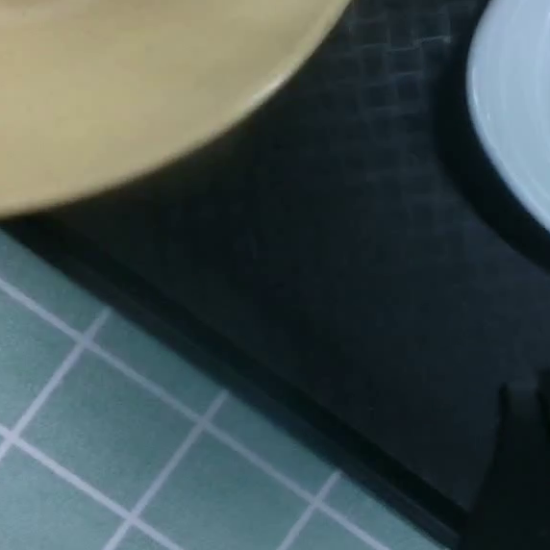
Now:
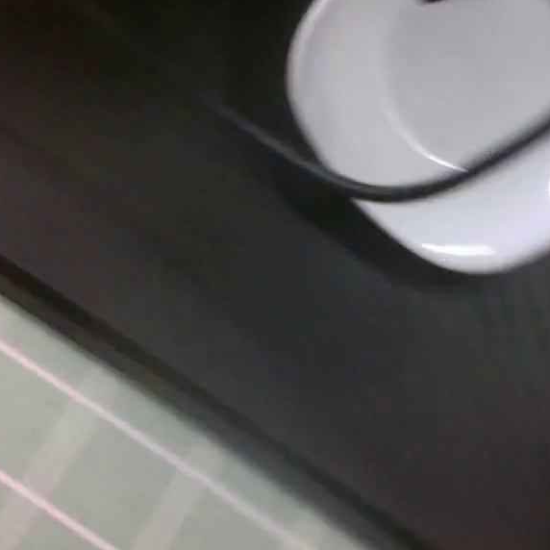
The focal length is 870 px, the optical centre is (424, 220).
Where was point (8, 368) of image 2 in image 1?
out of view
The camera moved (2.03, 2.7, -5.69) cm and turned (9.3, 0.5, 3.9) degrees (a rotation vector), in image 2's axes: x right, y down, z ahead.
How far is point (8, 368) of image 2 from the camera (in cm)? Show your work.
Same point in image 1: out of view, so can't triangulate
Depth by eye ~ 34.1 cm
